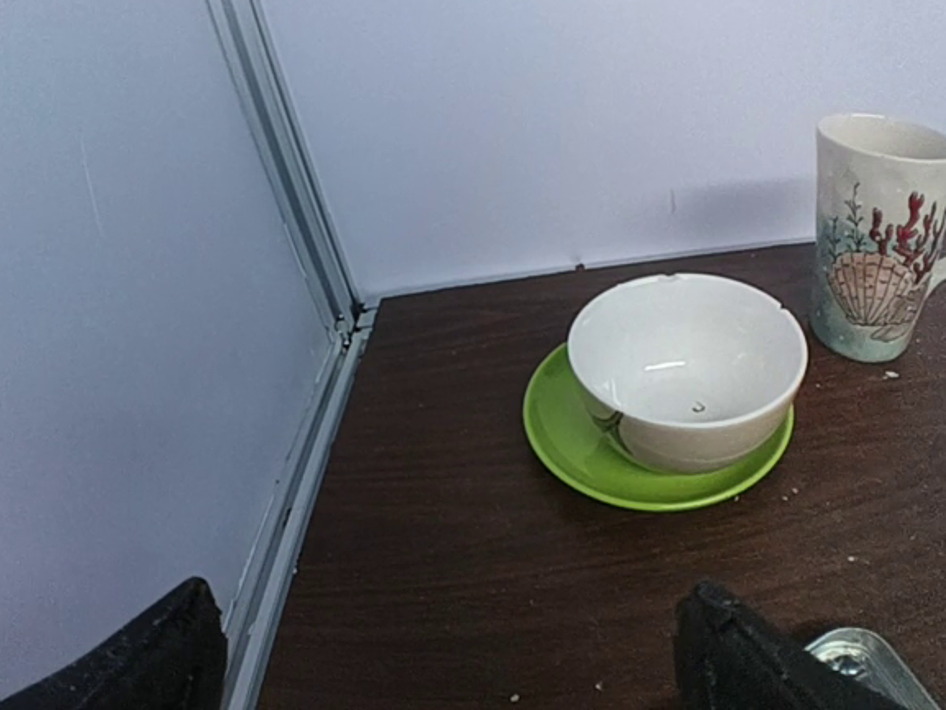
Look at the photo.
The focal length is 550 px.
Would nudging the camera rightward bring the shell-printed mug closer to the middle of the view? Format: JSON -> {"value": "yes"}
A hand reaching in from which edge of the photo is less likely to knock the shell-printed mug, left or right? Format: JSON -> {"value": "left"}
